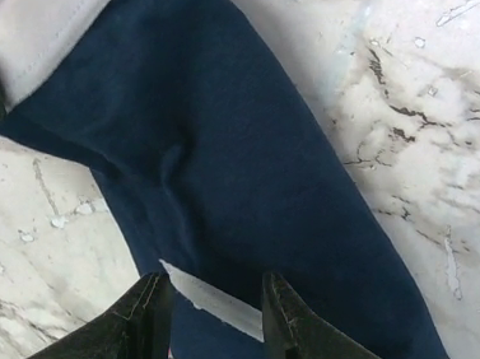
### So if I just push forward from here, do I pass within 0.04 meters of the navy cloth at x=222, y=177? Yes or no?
yes

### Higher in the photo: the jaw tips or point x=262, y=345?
the jaw tips

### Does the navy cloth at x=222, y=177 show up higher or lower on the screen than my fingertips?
higher

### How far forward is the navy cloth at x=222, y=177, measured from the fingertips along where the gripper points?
0.028 meters

